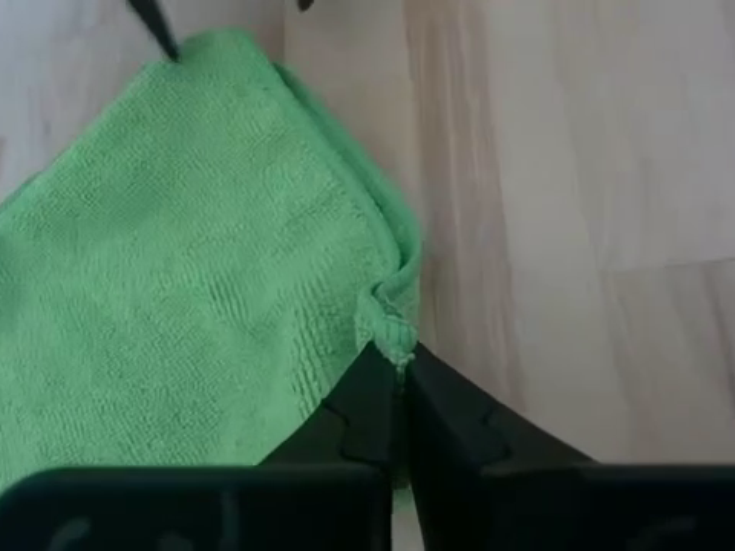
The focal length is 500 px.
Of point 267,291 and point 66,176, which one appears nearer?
point 267,291

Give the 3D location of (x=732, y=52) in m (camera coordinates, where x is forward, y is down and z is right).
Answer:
(0.151, -0.067, 0.109)

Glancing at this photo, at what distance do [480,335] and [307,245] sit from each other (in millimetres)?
61

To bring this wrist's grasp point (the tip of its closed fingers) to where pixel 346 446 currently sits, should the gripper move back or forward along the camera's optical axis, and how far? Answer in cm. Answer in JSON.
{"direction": "back", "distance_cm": 4.8}

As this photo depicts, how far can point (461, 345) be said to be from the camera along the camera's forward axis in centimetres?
14.9

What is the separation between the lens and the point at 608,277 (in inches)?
5.64

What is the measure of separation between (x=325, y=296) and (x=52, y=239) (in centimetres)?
11.6

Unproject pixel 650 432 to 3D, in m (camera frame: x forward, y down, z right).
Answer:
(0.131, 0.041, 0.074)

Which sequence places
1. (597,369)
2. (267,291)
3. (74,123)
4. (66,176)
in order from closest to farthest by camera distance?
(597,369), (267,291), (66,176), (74,123)

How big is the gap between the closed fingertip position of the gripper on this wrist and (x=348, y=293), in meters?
0.043

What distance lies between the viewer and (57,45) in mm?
234

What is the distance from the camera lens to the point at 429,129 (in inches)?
6.71

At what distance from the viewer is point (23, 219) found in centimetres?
18.8

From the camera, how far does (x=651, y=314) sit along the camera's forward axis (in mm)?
138

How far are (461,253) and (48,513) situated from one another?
0.441ft

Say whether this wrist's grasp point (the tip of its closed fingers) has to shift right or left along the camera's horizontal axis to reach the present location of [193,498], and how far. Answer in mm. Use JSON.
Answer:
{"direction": "left", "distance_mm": 19}

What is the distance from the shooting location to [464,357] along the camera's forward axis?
147 mm

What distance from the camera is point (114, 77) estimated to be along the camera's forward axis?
0.217 meters

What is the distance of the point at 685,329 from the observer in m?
0.135

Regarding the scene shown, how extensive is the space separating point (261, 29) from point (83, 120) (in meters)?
0.090

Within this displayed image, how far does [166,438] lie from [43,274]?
0.084 meters

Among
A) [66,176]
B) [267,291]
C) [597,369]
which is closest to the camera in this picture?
[597,369]

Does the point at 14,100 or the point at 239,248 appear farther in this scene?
the point at 14,100

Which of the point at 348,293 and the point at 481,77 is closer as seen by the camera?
the point at 348,293

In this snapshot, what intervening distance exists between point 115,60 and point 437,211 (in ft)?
0.549

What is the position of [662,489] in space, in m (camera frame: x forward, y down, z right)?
(0.036, 0.015, 0.021)

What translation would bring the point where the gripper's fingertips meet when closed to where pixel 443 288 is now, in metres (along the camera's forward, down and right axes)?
(0.045, -0.016, 0.017)
